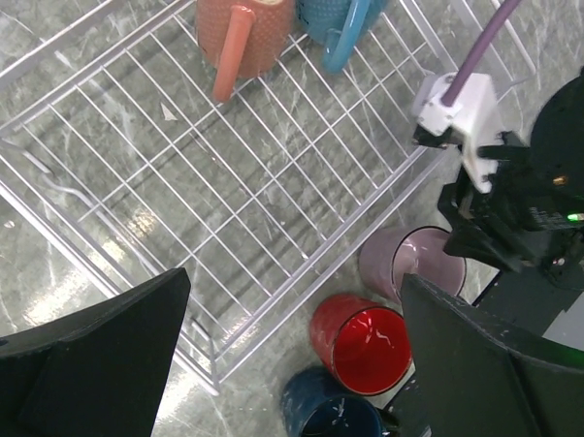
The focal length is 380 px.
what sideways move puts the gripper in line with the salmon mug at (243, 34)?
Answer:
45 mm left.
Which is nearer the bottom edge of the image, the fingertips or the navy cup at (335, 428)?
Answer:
The navy cup at (335, 428).
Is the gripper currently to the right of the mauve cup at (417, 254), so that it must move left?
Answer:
No.
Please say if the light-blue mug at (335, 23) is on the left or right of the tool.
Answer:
Right.
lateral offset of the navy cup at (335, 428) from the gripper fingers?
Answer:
34 mm right.
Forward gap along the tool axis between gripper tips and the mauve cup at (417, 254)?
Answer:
200 mm.
